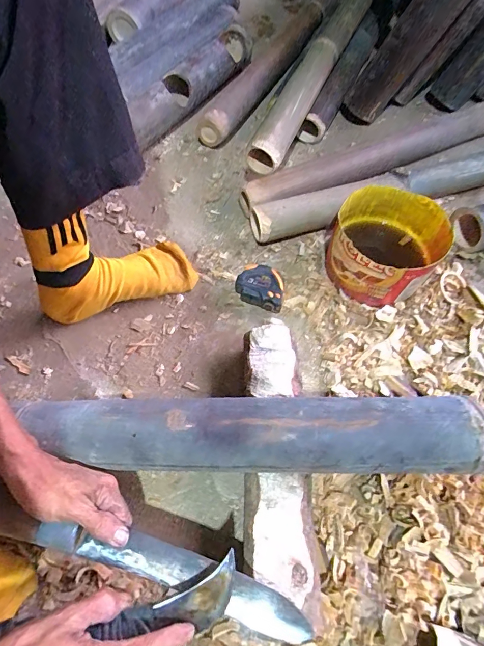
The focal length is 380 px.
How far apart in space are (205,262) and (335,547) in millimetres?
411

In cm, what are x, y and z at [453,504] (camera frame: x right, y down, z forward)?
(21.6, 18.5, 39.2)

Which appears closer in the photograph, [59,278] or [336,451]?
[336,451]

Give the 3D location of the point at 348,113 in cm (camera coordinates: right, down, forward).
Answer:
(20.1, -39.6, 70.9)

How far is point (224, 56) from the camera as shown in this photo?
0.748 metres

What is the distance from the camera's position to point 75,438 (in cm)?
37.2

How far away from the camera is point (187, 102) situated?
735 millimetres

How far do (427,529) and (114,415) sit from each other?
13.20 inches

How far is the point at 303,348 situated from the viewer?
0.524 meters

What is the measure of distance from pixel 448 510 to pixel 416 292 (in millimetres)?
279

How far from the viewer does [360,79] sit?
2.153 ft

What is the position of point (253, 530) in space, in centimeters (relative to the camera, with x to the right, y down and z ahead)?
(1.1, 20.1, 37.1)

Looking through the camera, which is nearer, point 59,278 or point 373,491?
point 373,491

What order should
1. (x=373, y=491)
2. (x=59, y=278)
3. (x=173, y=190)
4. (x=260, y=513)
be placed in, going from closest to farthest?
(x=260, y=513) < (x=373, y=491) < (x=59, y=278) < (x=173, y=190)

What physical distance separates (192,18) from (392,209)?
67.3cm

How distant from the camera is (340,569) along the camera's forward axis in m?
0.391

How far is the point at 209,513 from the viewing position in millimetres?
428

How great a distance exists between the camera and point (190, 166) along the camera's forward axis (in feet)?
2.280

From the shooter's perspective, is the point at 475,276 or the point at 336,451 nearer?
the point at 336,451

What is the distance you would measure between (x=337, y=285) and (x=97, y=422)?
36.7 cm

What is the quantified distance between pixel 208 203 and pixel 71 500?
1.616 feet

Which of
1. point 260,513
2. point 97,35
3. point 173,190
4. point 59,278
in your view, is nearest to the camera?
point 97,35

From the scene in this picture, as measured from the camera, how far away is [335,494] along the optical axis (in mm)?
421
